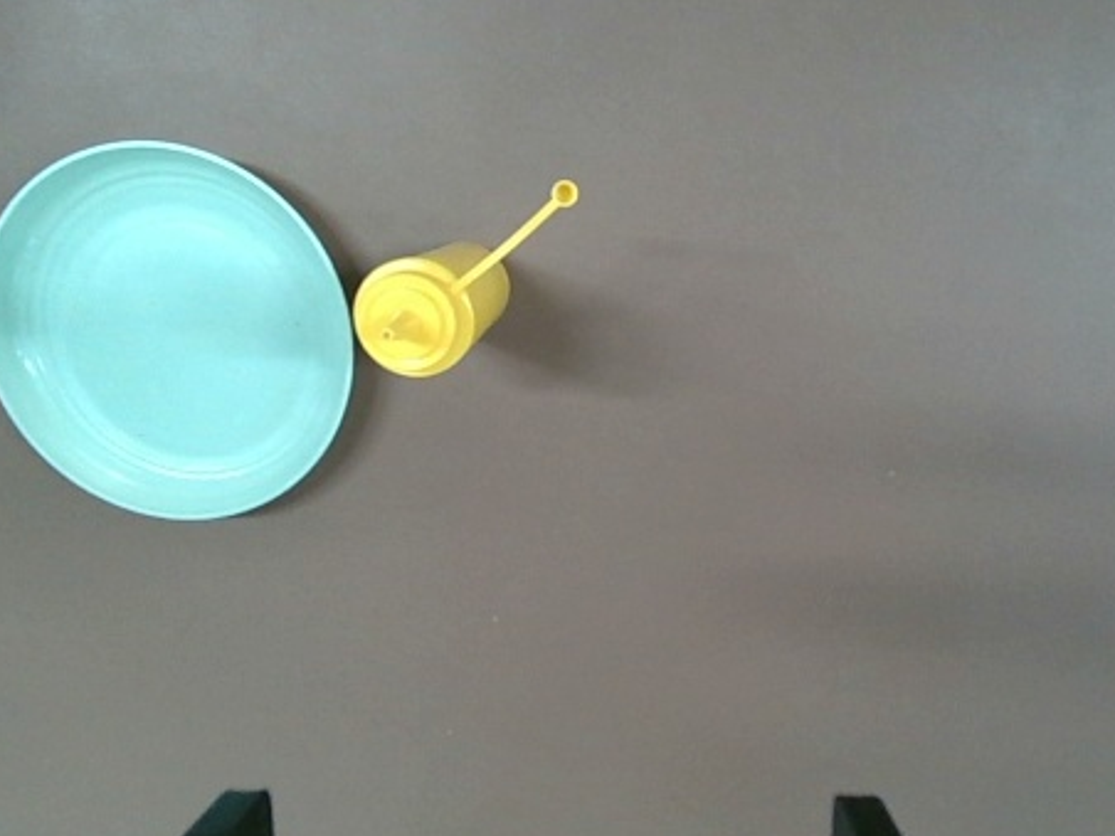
Grasp planning: width of the mint green plate at (166, 336)? Answer: Around 0.199 m across.
